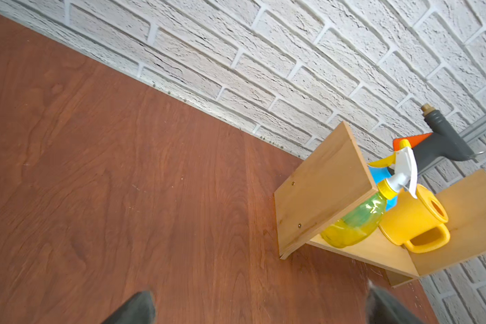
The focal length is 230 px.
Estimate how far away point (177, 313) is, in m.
0.296
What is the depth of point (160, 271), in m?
0.314
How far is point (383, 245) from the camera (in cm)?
51.9
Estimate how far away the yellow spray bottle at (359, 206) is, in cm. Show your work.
Actual size ≈ 18.9 cm
Edge pixels: (323, 237), (415, 162)
Apparent size = sqrt((415 - 323)^2 + (237 - 162)^2) = 119 px
Depth = focal length * actual size / apparent size = 230 * 18.9 / 119 = 36.5 cm
